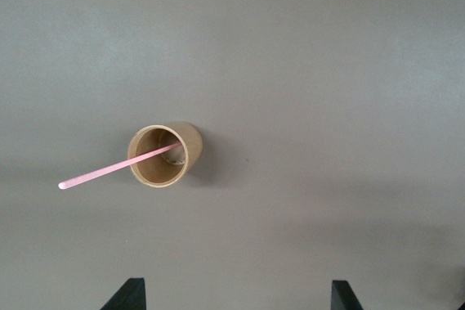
Q1. If a second camera were placed far out along the first camera's view direction, facing back at it, which object would it see as more distant, the brown cup at [161, 170] or the pink chopstick at [76, 181]?
A1. the pink chopstick

Q2. If the robot was trying to centre the pink chopstick at [76, 181], did its aim overshoot to the right?
A2. yes

Q3. If the arm drove the camera straight at either of the pink chopstick at [76, 181] or the brown cup at [161, 170] at the same speed, which would leave less time to stop before impact?
A3. the pink chopstick

Q4. Should a hand pushing the pink chopstick at [76, 181] toward the gripper rest on its left side, camera's view?
A4. yes

